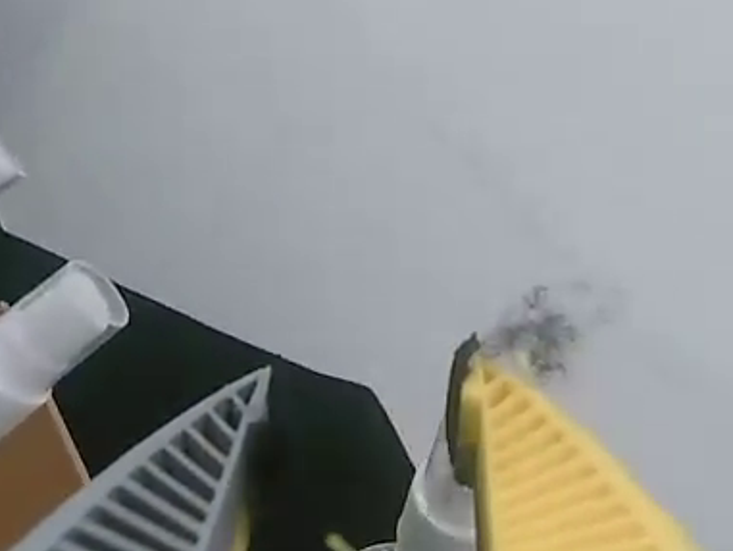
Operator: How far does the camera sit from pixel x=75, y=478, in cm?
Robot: about 31 centimeters
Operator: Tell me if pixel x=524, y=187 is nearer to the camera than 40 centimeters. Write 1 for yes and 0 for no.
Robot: 0
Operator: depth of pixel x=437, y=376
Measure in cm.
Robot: about 84 centimeters
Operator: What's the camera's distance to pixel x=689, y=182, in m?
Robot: about 0.74 meters
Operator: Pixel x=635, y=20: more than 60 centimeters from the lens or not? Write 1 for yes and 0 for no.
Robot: 1
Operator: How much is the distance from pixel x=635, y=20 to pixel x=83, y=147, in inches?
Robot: about 28 inches
